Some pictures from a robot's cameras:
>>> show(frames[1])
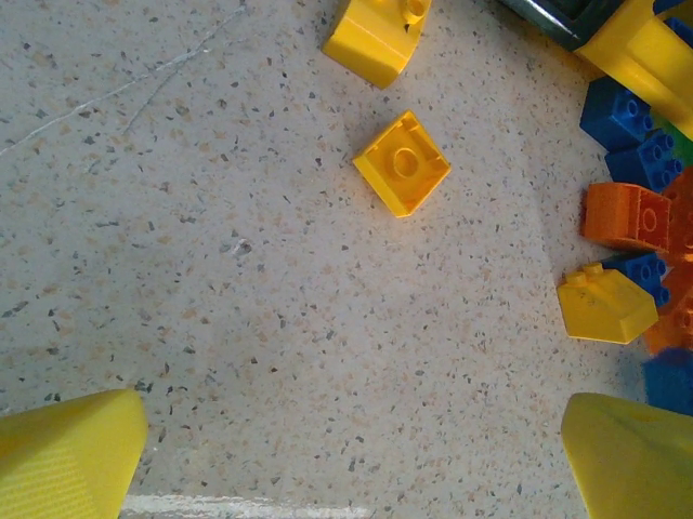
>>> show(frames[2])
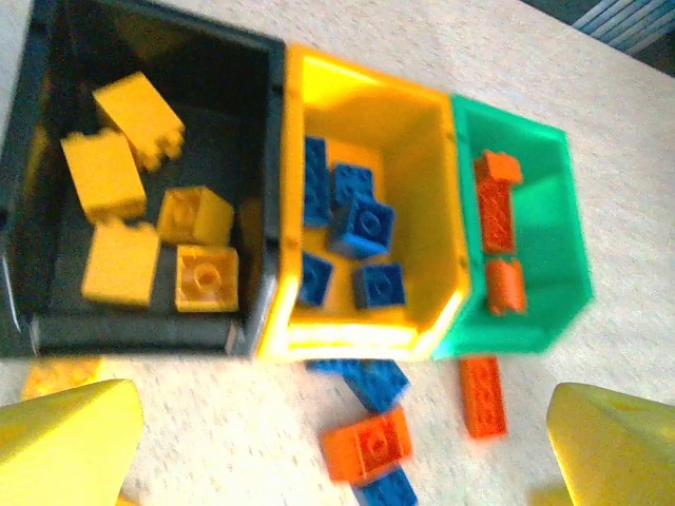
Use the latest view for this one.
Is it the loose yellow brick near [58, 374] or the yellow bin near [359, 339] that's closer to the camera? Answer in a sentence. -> The loose yellow brick is closest.
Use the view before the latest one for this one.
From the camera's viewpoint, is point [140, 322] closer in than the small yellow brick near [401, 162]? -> Yes
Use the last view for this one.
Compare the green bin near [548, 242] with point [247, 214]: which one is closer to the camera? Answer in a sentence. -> Point [247, 214] is nearer the lens.
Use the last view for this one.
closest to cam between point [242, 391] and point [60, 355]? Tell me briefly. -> Looks like point [60, 355].
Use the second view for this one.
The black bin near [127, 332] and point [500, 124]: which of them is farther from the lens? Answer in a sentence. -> Point [500, 124] is the more distant one.
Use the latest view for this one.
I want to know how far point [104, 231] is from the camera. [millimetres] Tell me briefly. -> Roughly 216mm.
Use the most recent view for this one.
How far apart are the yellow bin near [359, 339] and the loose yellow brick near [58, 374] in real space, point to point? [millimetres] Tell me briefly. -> Around 163mm.
